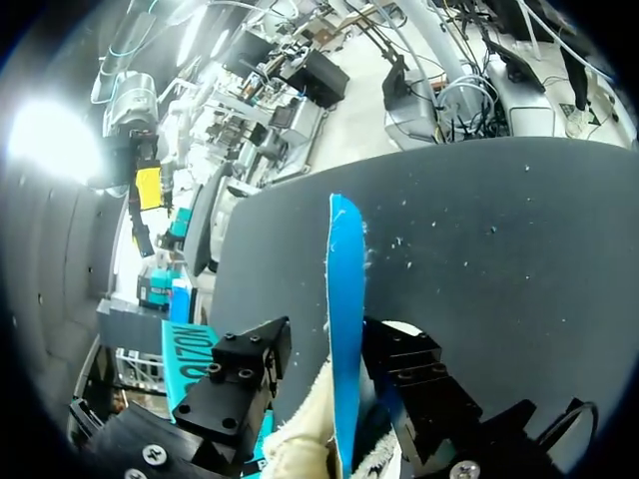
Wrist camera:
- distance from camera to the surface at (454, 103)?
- 599 mm.
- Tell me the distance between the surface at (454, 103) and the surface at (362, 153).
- 745 mm.
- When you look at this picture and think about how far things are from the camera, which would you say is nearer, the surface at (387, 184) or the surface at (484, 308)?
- The surface at (484, 308).
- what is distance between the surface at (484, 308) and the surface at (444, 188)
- 107 mm.
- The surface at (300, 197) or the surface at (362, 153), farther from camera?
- The surface at (362, 153).
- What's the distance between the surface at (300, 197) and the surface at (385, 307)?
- 221 mm.
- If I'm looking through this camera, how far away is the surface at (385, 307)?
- 176 mm.
